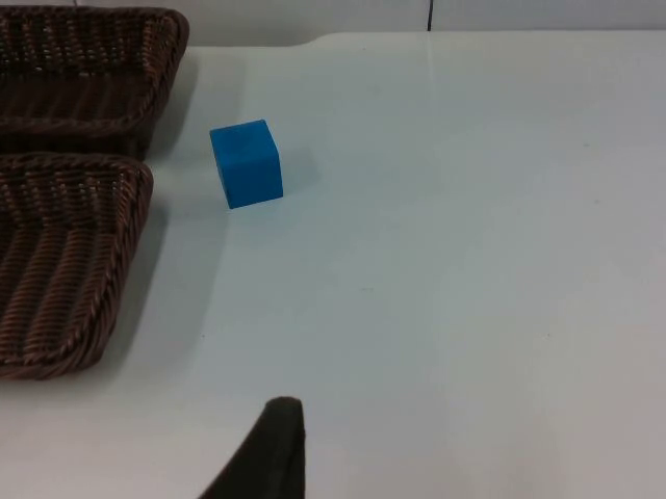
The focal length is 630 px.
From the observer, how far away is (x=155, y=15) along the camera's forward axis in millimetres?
624

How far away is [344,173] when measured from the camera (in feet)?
1.882

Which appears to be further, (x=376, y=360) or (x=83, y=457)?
(x=376, y=360)

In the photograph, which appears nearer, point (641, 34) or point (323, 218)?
point (323, 218)

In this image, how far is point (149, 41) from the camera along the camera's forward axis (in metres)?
0.638

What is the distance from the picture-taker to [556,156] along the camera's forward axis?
1.904 ft

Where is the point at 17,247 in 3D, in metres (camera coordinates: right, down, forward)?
(-0.248, -0.015, 0.505)

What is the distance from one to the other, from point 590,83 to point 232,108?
364 mm

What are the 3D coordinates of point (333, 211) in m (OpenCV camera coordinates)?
(0.002, -0.048, 0.542)

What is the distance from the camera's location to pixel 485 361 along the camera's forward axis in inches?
17.44

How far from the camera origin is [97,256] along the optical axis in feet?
1.632

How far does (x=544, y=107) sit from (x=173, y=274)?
0.393 m

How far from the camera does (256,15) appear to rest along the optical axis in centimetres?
71.4

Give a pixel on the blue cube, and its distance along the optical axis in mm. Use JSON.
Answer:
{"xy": [247, 163], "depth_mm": 514}

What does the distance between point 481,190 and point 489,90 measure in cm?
15.0

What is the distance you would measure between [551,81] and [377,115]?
0.187 meters

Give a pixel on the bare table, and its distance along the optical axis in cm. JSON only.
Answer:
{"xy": [467, 259], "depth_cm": 50.3}

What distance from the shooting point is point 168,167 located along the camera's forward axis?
0.584m

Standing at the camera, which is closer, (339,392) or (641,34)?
(339,392)
